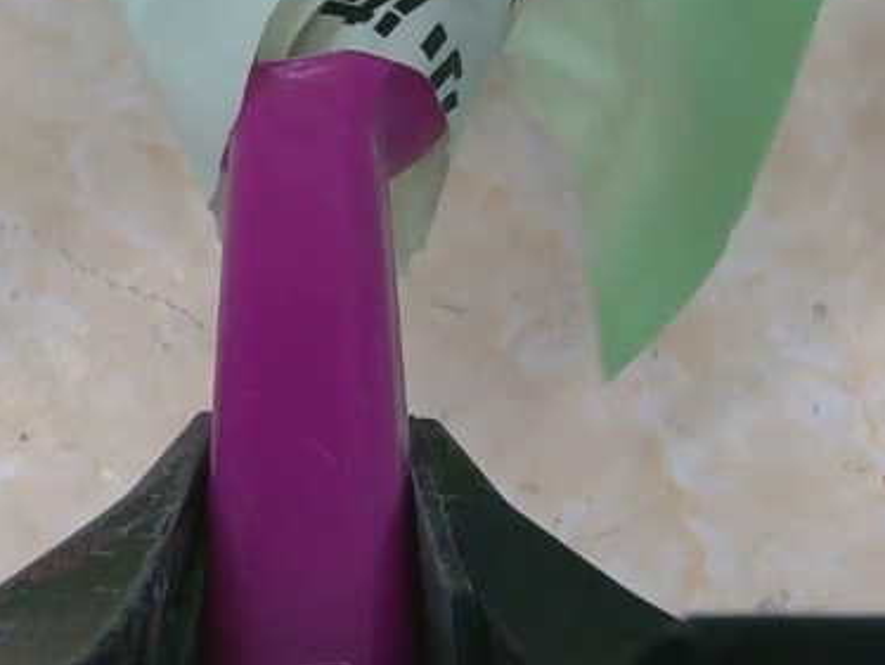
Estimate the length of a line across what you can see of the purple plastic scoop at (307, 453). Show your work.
Physical size ≈ 2.2 cm
Opposite edges: (214, 451), (405, 456)
Size in the image = √((405 - 214)² + (456 - 451)²) = 191 px
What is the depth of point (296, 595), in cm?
10.8
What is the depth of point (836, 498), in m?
0.325
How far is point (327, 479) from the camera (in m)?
0.114
